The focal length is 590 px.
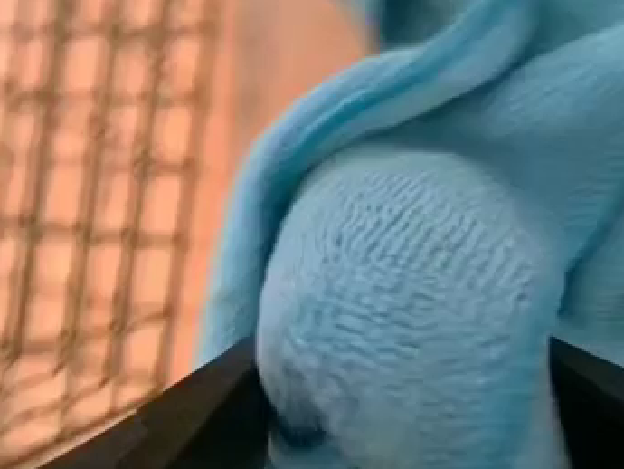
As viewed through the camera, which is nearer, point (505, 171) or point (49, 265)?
point (505, 171)

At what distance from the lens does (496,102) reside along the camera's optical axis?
0.117 m

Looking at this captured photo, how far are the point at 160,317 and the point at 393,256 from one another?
17.7 cm

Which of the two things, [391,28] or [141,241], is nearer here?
[391,28]

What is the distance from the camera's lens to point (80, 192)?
267 mm

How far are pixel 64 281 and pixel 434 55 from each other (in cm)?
20.9

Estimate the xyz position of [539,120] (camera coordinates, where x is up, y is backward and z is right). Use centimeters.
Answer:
(2.2, -11.5, 4.5)

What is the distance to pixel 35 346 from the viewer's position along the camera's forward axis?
0.873 feet

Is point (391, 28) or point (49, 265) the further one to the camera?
point (49, 265)

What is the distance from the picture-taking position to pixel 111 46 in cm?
26.9

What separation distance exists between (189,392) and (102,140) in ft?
0.687

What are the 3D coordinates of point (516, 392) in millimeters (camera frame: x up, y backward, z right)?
(-23, -82, 30)

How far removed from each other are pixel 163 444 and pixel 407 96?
3.07 inches

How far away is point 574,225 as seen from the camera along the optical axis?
0.120 m

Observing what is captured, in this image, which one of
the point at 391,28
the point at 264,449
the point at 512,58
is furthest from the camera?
the point at 391,28

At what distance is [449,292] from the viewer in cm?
8.5

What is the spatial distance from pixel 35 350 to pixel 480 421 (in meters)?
0.238

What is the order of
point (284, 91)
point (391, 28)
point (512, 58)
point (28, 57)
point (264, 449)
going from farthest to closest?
point (28, 57) > point (284, 91) > point (391, 28) > point (512, 58) > point (264, 449)

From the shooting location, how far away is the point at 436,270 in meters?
0.087

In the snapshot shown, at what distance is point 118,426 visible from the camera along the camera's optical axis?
0.071 metres

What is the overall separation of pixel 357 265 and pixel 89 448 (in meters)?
0.044

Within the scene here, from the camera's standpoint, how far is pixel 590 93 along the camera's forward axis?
113mm

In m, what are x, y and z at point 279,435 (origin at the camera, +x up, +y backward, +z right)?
(-0.033, -0.095, -0.005)
